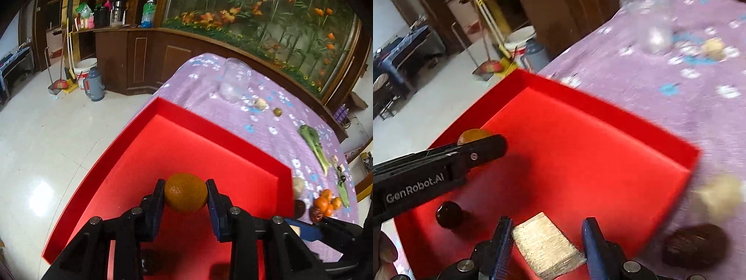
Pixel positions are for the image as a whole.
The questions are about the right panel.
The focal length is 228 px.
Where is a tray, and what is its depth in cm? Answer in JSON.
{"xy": [608, 119], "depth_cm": 20.7}
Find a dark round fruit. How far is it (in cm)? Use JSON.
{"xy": [449, 214], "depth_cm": 19.9}
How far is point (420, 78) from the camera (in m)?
3.20
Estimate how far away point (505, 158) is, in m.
0.24
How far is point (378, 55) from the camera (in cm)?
268.3
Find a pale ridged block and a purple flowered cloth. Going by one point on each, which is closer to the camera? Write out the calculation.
Pale ridged block: pixel (546, 248), depth ≈ 10.4 cm
Purple flowered cloth: pixel (715, 114), depth ≈ 18.2 cm
Depths: 10.4 < 18.2
Closer to the camera: pale ridged block
